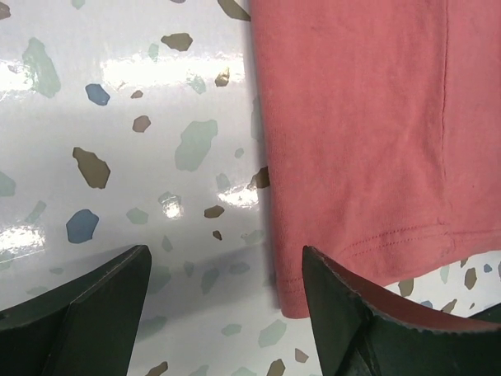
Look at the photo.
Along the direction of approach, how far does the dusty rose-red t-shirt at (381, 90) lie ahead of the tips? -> About 3.4 inches.
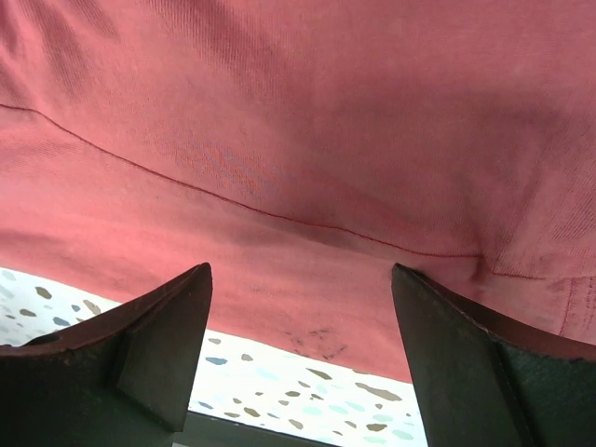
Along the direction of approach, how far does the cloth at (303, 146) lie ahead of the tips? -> About 0.6 inches.
